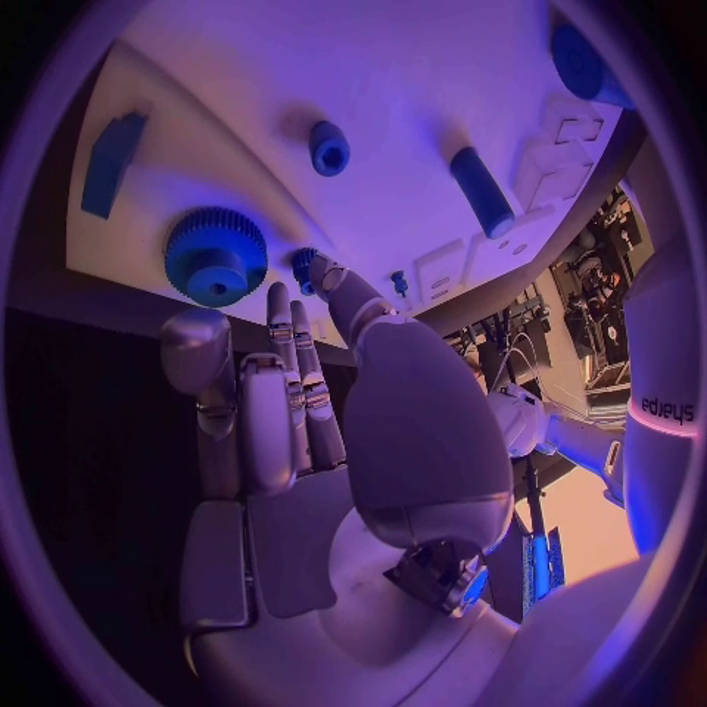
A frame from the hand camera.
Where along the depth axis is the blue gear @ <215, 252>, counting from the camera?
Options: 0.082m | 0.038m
0.082m
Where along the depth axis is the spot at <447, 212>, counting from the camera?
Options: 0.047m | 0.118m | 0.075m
0.118m
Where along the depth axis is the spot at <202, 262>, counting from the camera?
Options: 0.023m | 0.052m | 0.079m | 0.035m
0.079m
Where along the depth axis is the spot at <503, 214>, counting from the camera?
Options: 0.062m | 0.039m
0.062m
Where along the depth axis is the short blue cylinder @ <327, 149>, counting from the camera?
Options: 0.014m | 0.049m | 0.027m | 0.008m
0.049m
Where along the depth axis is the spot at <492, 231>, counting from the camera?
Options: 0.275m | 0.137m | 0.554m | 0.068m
0.068m
